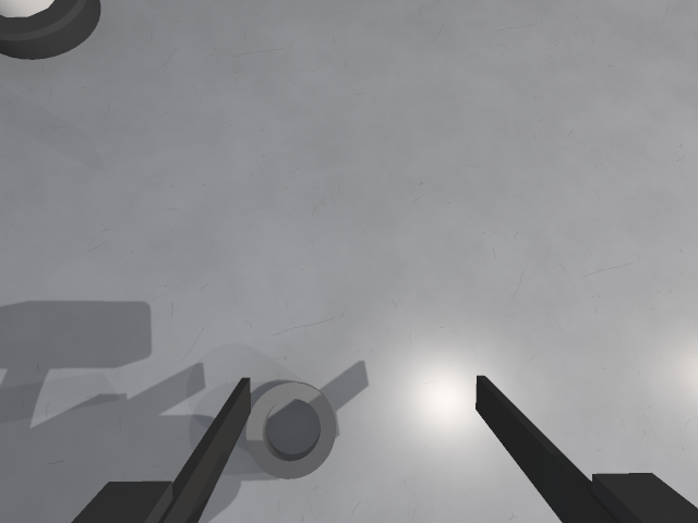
1. The gripper should point straight at the spot at column 441, row 515. How far must it move in each in-plane direction?
right: 4.9 centimeters / down: 10.1 centimeters
2. How far must the fingertips go to be at the roll of tape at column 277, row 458?
9.0 centimeters
3. Is the spot at column 413, row 292 sitting left or right of the fingertips?
right
4. With depth held fixed, what translation aligns the gripper with the spot at column 555, row 243?
right: 14.7 centimeters / up: 5.4 centimeters
5. What is the forward (approach-axis) distance from the jaw tips to the spot at column 413, row 292?
10.9 centimeters
